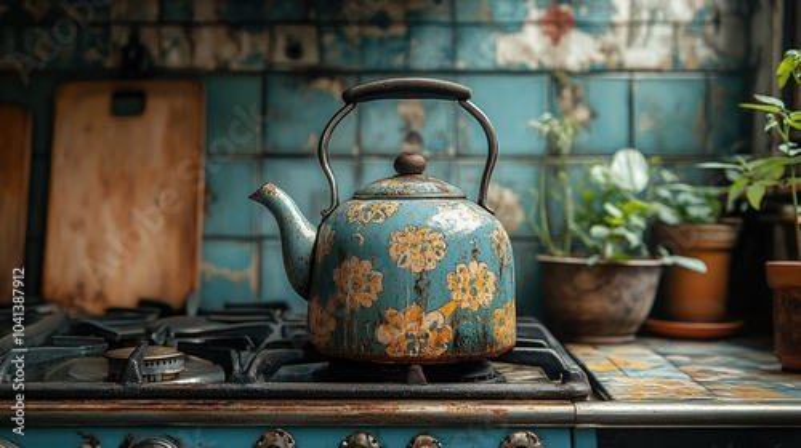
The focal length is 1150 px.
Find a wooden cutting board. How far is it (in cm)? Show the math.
Position in the image: (125, 194)
Endpoints: (111, 304), (138, 82)
Size in the image = sqrt((138 - 111)^2 + (304 - 82)^2) = 224 px
Actual size ≈ 29.7 cm
Distance = focal length * actual size / size in the image = 1150 * 29.7 / 224 = 152.5 cm
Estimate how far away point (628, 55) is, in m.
1.539
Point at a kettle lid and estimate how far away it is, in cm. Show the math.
Position in the image: (409, 183)
Endpoints: (356, 191), (463, 192)
Size in the image = sqrt((463 - 356)^2 + (192 - 191)^2) = 107 px
Actual size ≈ 10.6 cm
Distance = focal length * actual size / size in the image = 1150 * 10.6 / 107 = 113.9 cm
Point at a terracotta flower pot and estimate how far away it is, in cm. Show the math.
Position in the image: (598, 298)
Endpoints: (545, 298), (656, 295)
Size in the image = sqrt((656 - 545)^2 + (298 - 295)^2) = 111 px
Actual size ≈ 13.2 cm
Distance = focal length * actual size / size in the image = 1150 * 13.2 / 111 = 136.8 cm
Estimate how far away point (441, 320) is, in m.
1.074
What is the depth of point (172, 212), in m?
1.527
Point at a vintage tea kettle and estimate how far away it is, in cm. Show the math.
Position in the image: (401, 255)
Endpoints: (353, 88), (433, 360)
Size in the image = sqrt((433 - 353)^2 + (360 - 88)^2) = 284 px
Actual size ≈ 26.8 cm
Distance = focal length * actual size / size in the image = 1150 * 26.8 / 284 = 108.5 cm
